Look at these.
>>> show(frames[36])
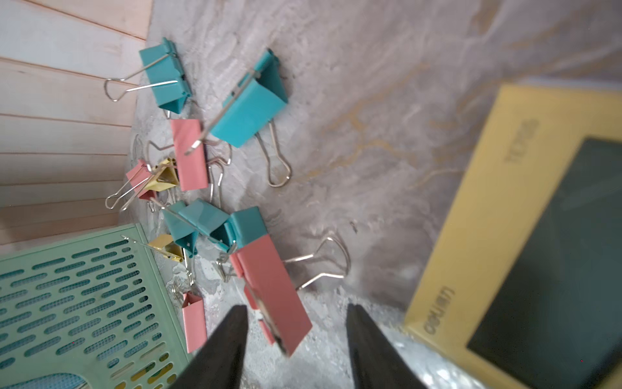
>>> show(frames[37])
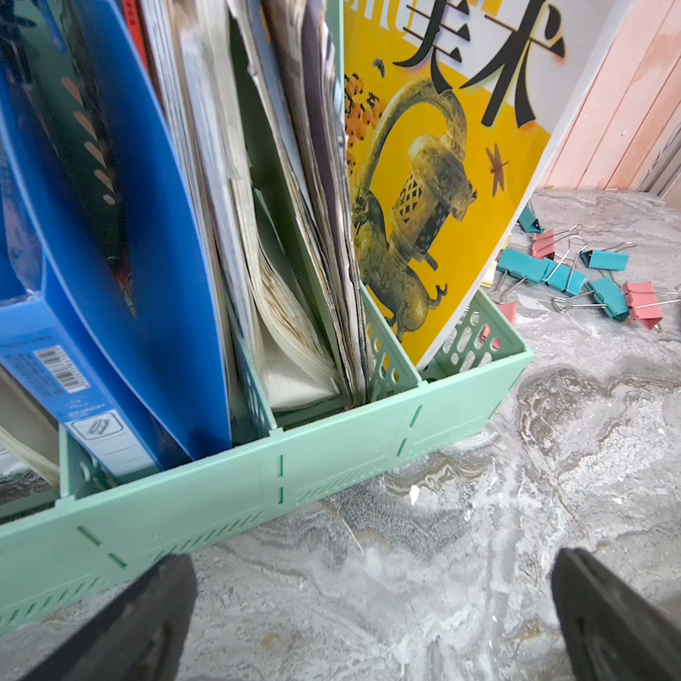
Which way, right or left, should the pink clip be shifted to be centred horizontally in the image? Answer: left
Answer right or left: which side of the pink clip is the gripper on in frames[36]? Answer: right
